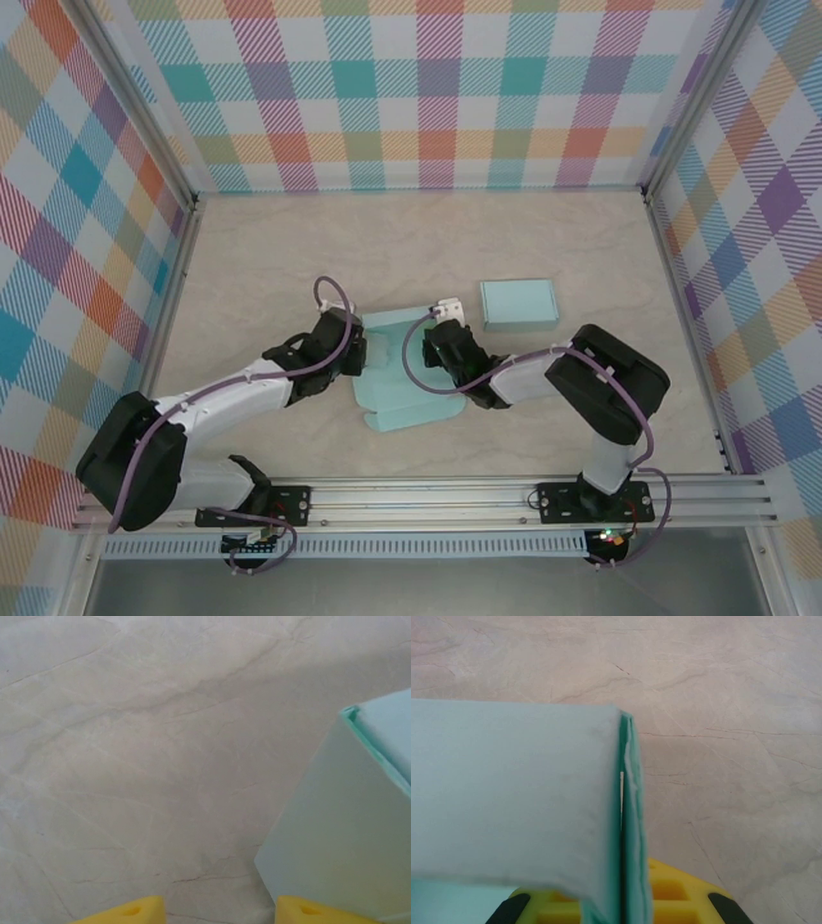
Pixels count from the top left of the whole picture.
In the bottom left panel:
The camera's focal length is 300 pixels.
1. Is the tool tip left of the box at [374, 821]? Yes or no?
Yes
